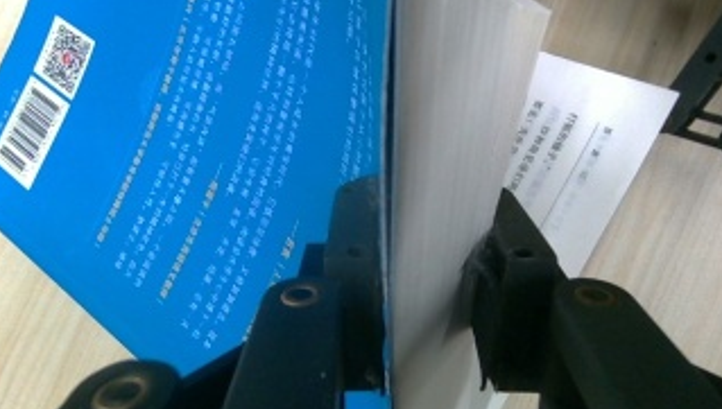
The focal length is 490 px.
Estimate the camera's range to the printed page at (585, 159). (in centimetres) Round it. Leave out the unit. 18
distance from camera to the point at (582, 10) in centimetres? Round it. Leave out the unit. 22
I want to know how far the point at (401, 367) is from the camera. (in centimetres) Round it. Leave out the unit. 8
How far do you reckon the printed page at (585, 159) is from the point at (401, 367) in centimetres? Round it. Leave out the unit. 14
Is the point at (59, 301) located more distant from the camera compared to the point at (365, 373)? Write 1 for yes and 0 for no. 1
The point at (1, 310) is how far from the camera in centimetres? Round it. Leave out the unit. 24
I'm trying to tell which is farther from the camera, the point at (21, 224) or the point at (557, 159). point at (21, 224)
